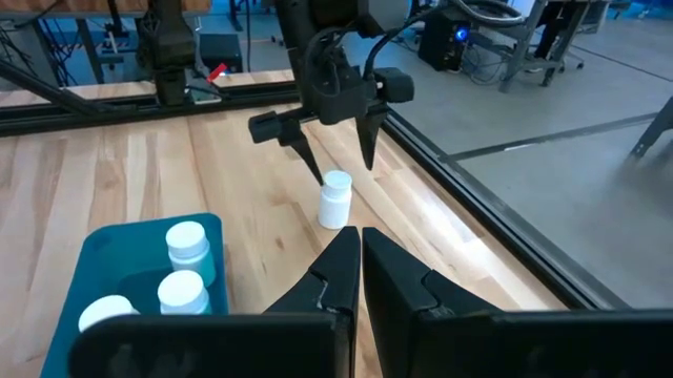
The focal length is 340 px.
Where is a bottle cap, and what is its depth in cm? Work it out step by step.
Location: (183, 294)
Edge pixels: (158, 291), (206, 291)
Apparent span = 206 - 158 = 48 px
Real span ~ 3.8 cm
Distance from the camera = focal length * real span / apparent span = 340 * 3.8 / 48 = 26.9 cm
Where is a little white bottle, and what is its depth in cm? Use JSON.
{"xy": [190, 255], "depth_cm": 32.9}
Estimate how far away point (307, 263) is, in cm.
40.8
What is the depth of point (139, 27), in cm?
55.6
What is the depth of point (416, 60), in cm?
364.2
